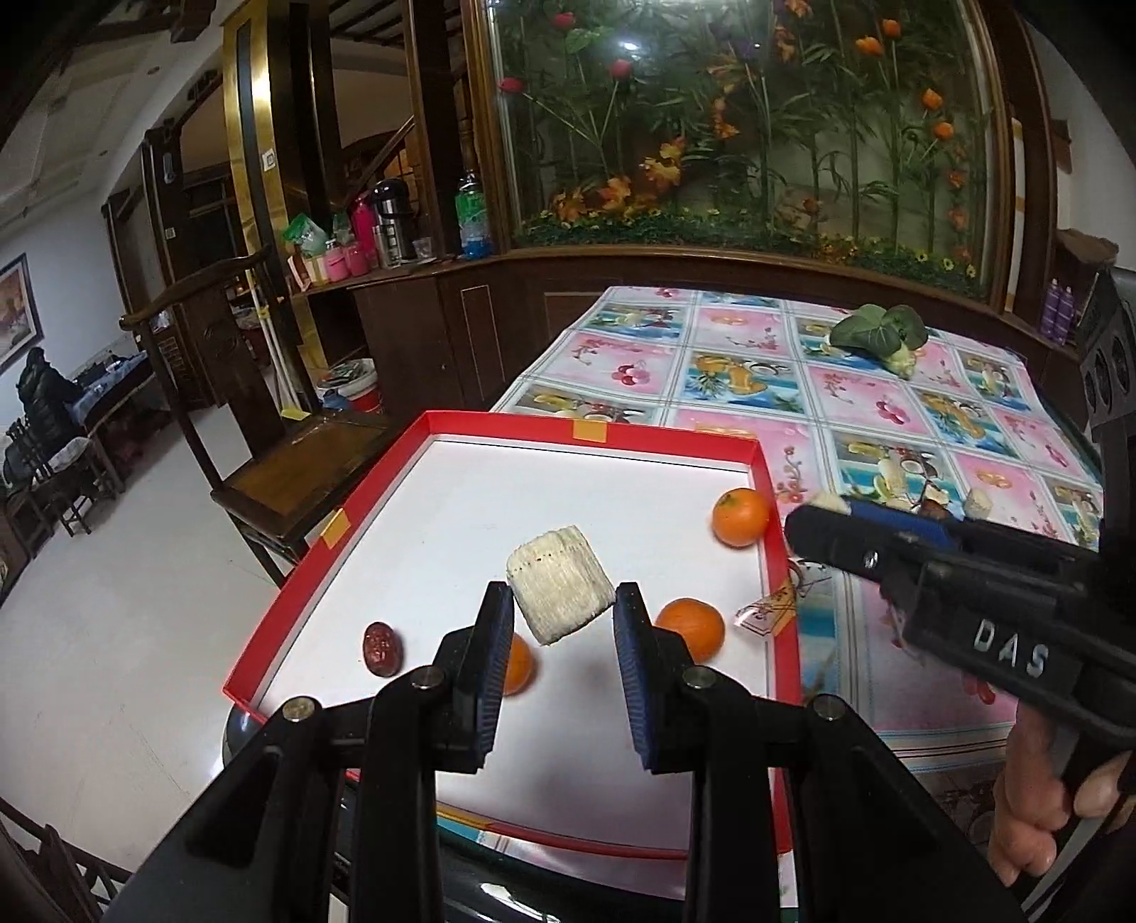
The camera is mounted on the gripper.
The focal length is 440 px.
From where the picture was taken, the small dark red date is about 19cm away.
For the dark wooden chair versus the pale ridged chunk, the deeper object is the dark wooden chair.
The distance from the camera to the red tray comes out to 19cm.
